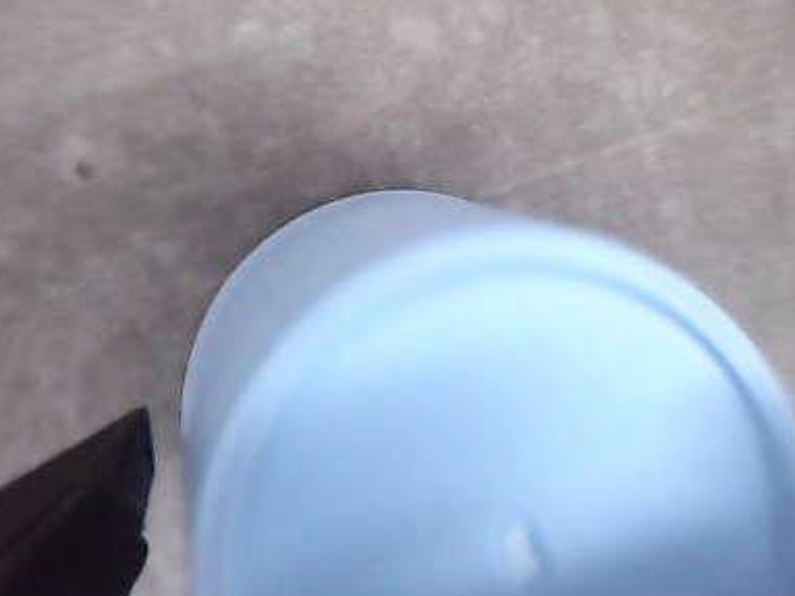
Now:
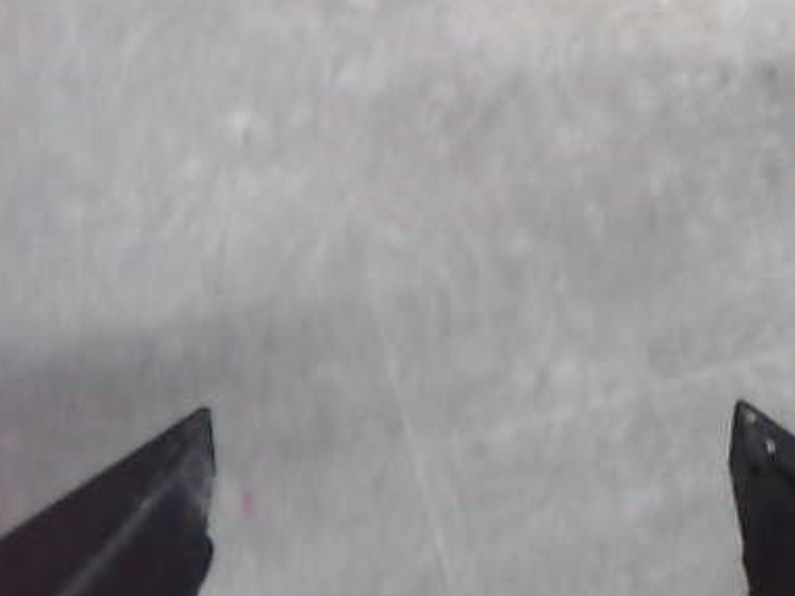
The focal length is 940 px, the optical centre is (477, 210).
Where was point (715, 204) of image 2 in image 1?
out of view
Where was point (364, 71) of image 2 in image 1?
[273, 21]
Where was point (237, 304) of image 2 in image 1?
hidden
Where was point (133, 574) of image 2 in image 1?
on the gripper
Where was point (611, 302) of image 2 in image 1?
hidden
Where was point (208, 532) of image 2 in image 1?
on the gripper
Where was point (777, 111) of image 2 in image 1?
out of view
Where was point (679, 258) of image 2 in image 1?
out of view
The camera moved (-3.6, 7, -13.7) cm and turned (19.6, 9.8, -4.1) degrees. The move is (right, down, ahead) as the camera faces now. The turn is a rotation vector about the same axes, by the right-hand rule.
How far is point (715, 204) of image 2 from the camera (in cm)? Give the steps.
Match in image 1: out of view, so can't triangulate
Estimated depth ≈ 35.5 cm
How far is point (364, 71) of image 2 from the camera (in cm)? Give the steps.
Match in image 1: (273, 21)
Lens distortion: small
Corrected for the turn = (273, 21) rotated by (-19.6, -9.8, 4.1) degrees = (102, 324)
Disparity in x = 102 - 364 = -262 px
Pixels from centre = 102 - 477 = -375 px
Depth = (focal length · move right - pixels from centre · move ahead) / disparity = (940 · (-3.6) - (-375) · (-13.7)) / (-262) = (-3384 - 5137.5) / (-262) = -8521.5 / (-262) = 32.5 cm
